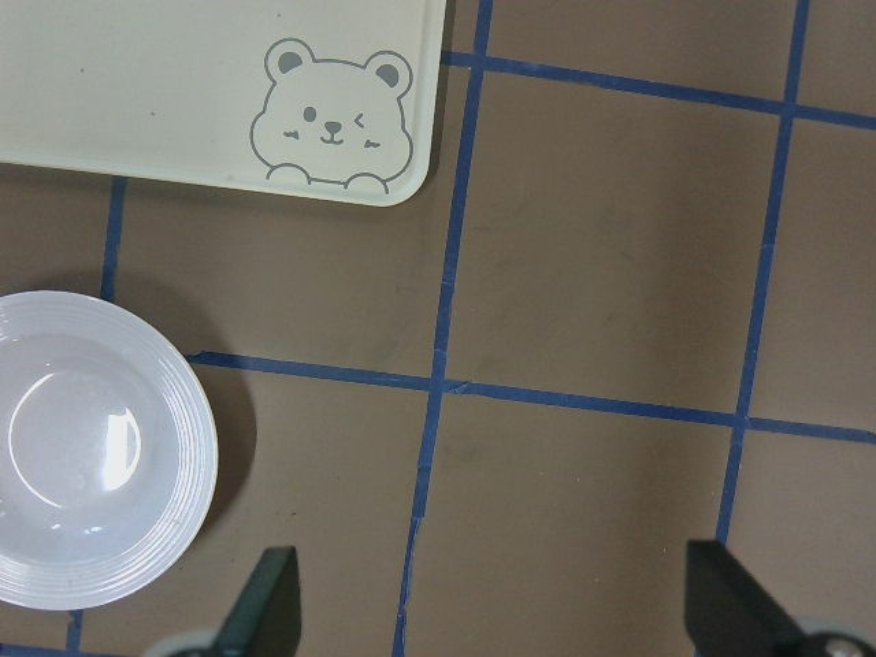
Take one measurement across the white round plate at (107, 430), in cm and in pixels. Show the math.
Actual span ~ 21.4 cm
Opposite edges: (108, 303), (108, 601)
Span in the image = 601 - 303 = 298 px
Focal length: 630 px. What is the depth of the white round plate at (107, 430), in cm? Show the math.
Distance from the camera = focal length * actual span / span in the image = 630 * 21.4 / 298 = 45.2 cm
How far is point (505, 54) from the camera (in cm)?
46.4
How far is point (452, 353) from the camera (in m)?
0.479
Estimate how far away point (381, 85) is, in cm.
45.9
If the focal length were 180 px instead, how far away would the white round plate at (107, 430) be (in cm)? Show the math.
Distance from the camera = focal length * actual span / span in the image = 180 * 21.4 / 298 = 12.9 cm
